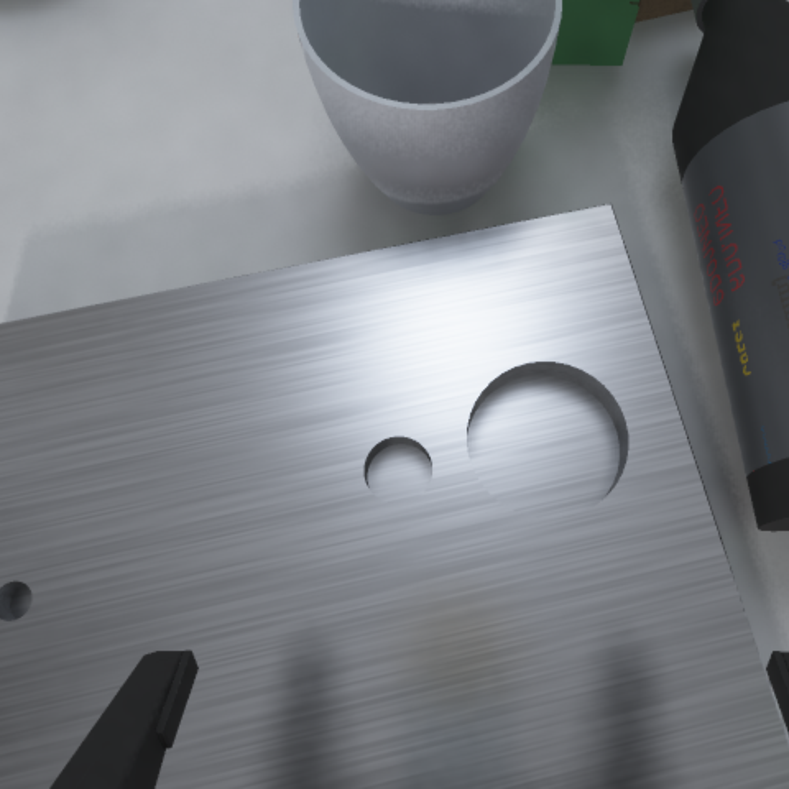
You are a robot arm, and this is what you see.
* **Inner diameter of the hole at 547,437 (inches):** 1.9
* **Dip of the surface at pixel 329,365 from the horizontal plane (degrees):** 0
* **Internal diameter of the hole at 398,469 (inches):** 0.8
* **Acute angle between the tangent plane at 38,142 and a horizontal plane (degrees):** 0
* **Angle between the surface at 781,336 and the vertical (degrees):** 40
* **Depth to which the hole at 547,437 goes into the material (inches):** 0.5
